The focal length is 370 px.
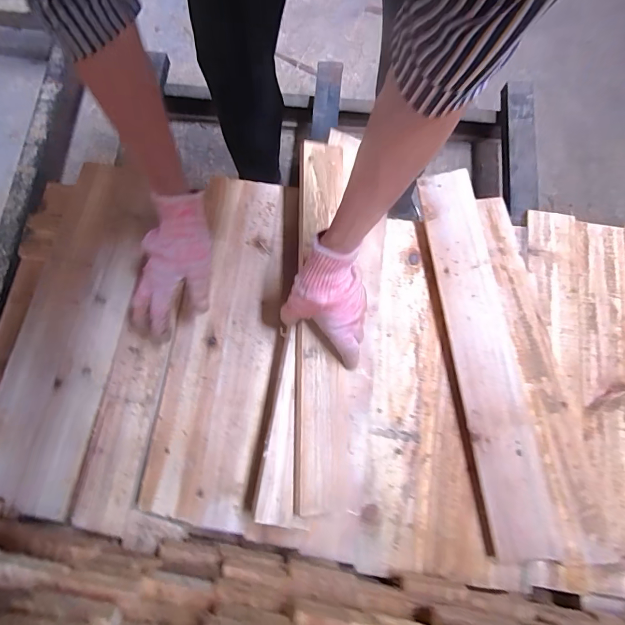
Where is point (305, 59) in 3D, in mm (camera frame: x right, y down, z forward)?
(-22, -739, 1039)

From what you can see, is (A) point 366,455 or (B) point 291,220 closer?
(A) point 366,455

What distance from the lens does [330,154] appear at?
0.533 meters

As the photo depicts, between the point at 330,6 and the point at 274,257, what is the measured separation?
1023 mm

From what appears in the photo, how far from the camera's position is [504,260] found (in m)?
0.555

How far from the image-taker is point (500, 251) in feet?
1.836

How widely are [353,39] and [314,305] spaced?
1.029m

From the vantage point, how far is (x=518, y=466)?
0.489 meters

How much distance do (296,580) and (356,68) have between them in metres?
1.190

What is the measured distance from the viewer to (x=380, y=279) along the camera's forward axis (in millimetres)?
564

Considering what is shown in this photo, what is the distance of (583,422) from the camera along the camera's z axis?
53.2 centimetres

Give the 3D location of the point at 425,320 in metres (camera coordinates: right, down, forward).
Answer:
(0.161, 0.010, 0.553)

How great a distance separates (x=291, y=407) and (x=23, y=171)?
2.670 ft

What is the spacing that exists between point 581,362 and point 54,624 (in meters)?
0.648

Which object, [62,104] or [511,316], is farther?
[62,104]

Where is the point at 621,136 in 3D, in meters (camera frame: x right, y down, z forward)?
(0.879, -0.508, 1.093)

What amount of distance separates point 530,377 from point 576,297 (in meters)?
0.152

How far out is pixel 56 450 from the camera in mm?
502

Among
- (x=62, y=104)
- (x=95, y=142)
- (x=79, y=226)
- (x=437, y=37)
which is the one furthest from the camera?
(x=95, y=142)

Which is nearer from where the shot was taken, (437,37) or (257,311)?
(437,37)

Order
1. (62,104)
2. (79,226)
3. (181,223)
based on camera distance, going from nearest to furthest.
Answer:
(181,223), (79,226), (62,104)

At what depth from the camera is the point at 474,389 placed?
51.5cm

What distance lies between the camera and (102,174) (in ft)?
1.876
